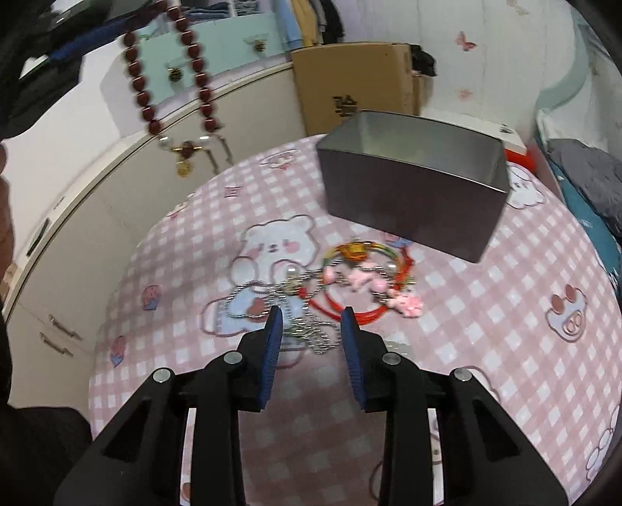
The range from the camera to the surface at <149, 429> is 1.5 inches.
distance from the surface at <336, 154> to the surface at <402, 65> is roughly 35.1 inches
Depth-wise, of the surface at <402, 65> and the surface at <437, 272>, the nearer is the surface at <437, 272>.
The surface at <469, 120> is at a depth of 39.4 inches.
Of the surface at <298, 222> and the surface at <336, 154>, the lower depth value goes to the surface at <336, 154>.
